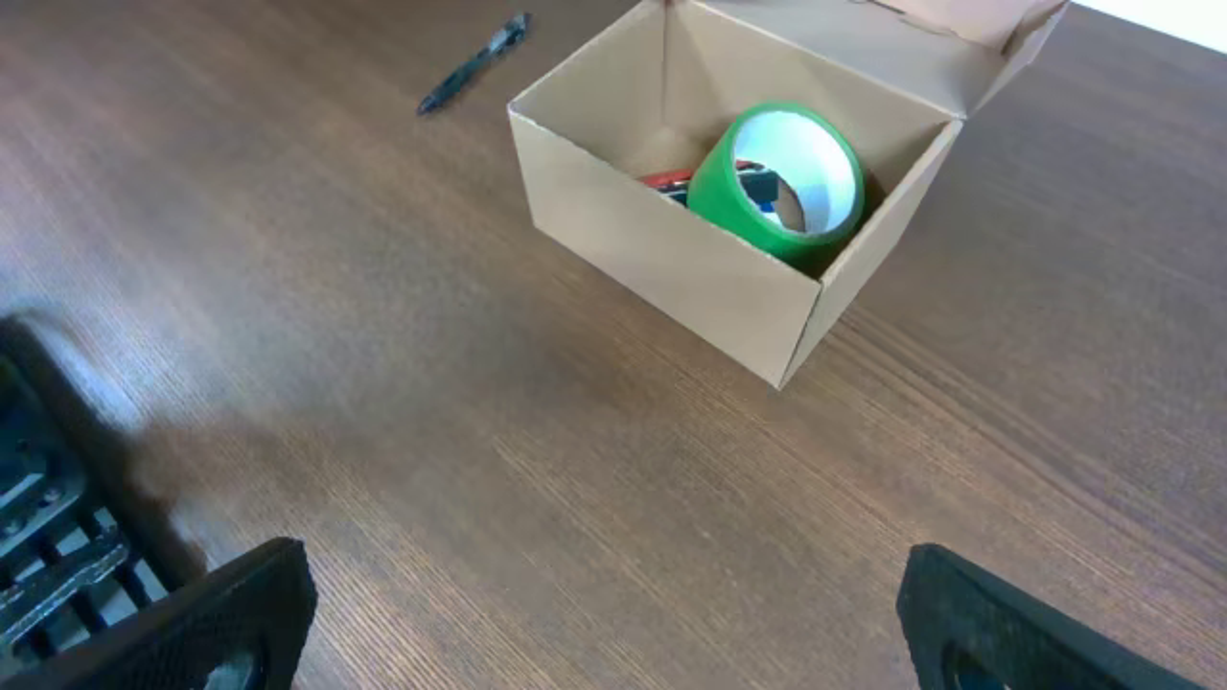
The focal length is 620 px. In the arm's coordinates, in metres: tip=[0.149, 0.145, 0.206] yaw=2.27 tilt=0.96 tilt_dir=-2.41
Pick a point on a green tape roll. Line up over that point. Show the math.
Green tape roll: at (777, 137)
Spot straight below the gripper: (628, 662)
Error right in the picture ≈ 0.091 m
Error up in the picture ≈ 0.273 m
Picture right, in the arm's axes = (cos(yaw), sin(yaw)) = (cos(2.27), sin(2.27)) = (-0.644, 0.765)
Picture up, in the arm's axes = (-sin(yaw), cos(yaw)) = (-0.765, -0.644)
Move = error right × picture right + error up × picture up = 0.091 × (-0.644, 0.765) + 0.273 × (-0.765, -0.644) = (-0.267, -0.106) m
Target = tip + move = (0.149, 0.145) + (-0.267, -0.106) = (-0.118, 0.039) m
Distance to move = √((-0.267)² + (-0.106)²) = 0.287 m
Lined up to begin with (within 0.02 m)? 0.287 ≥ 0.02, so no
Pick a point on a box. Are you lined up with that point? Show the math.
Box: at (896, 68)
Spot straight below the gripper: (628, 662)
Error right in the picture ≈ 0.150 m
Error up in the picture ≈ 0.284 m
Picture right, in the arm's axes = (cos(yaw), sin(yaw)) = (cos(2.27), sin(2.27)) = (-0.644, 0.765)
Picture up, in the arm's axes = (-sin(yaw), cos(yaw)) = (-0.765, -0.644)
Move = error right × picture right + error up × picture up = 0.150 × (-0.644, 0.765) + 0.284 × (-0.765, -0.644) = (-0.314, -0.068) m
Target = tip + move = (0.149, 0.145) + (-0.314, -0.068) = (-0.165, 0.077) m
Distance to move = √((-0.314)² + (-0.068)²) = 0.321 m
Lined up (within 0.02 m)? 0.321 ≥ 0.02, so no
